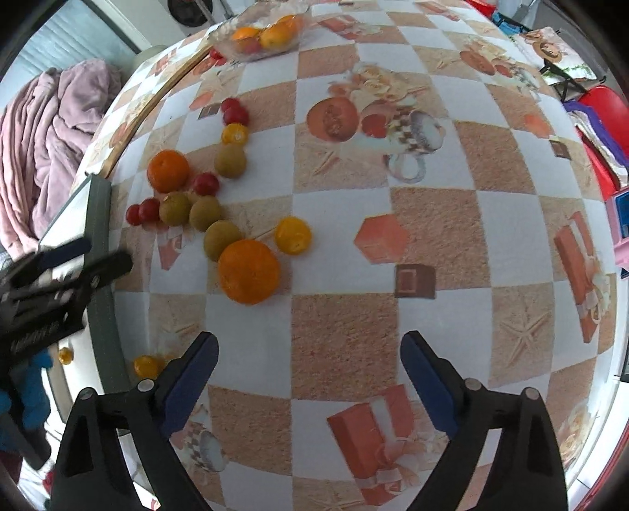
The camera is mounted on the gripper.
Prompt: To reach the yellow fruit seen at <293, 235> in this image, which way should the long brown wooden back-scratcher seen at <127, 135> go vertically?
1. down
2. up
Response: 1

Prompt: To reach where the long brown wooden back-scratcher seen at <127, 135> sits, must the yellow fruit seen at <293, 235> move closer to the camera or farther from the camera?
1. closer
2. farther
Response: 2

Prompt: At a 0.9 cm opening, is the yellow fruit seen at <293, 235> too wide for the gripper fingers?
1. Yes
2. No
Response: 1

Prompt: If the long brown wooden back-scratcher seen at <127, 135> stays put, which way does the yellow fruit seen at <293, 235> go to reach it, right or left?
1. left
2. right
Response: 1

